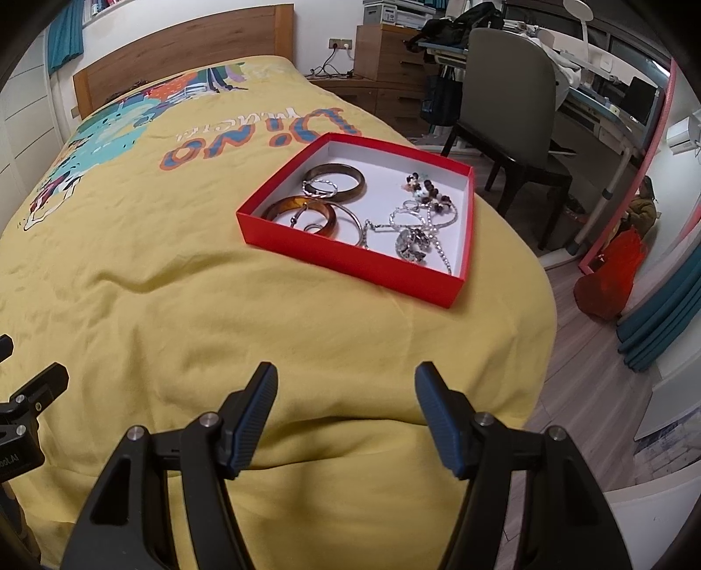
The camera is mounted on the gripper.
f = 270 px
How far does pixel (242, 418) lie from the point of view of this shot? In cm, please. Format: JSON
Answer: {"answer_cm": 7.5}
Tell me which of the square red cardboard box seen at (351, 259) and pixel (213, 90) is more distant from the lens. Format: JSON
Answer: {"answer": "pixel (213, 90)"}
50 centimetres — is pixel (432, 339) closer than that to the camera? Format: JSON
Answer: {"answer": true}
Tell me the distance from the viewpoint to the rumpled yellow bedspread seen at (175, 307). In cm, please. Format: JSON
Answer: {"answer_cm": 19.3}
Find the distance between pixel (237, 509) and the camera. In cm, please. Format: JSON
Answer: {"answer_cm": 11.5}
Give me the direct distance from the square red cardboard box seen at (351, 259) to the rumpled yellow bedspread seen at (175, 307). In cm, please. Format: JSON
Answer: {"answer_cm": 15.2}
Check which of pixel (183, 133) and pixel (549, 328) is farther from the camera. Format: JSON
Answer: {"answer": "pixel (183, 133)"}
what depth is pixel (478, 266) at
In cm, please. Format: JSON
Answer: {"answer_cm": 23.8}
